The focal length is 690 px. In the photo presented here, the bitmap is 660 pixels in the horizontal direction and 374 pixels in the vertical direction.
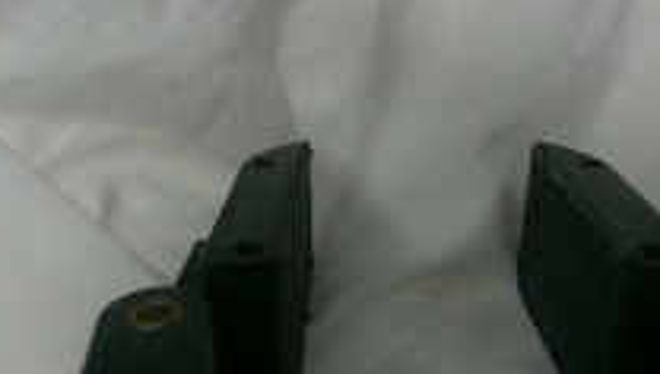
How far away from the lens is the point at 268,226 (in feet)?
0.269

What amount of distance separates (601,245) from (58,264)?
0.104 m

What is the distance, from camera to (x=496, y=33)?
140 millimetres

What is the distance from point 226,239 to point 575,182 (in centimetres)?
4.7

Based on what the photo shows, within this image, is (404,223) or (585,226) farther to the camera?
(404,223)

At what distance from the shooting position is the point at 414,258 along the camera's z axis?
129mm

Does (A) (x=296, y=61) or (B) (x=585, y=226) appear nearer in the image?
(B) (x=585, y=226)

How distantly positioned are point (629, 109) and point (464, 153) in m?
0.034

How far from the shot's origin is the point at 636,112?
0.135 metres

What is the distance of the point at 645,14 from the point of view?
0.450 feet

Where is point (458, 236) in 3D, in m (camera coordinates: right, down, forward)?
(0.025, 0.009, 0.131)

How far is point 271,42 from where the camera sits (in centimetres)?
15.6

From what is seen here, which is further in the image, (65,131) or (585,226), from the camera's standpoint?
(65,131)

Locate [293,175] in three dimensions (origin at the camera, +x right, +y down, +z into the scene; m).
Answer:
(-0.005, -0.002, 0.097)

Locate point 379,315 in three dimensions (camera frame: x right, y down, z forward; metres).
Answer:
(0.009, 0.023, 0.123)

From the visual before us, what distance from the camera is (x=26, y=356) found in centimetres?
12.5

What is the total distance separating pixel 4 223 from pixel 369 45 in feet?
0.280

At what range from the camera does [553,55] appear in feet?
0.452

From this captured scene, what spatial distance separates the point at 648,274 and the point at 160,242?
9.5 cm

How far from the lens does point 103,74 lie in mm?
159
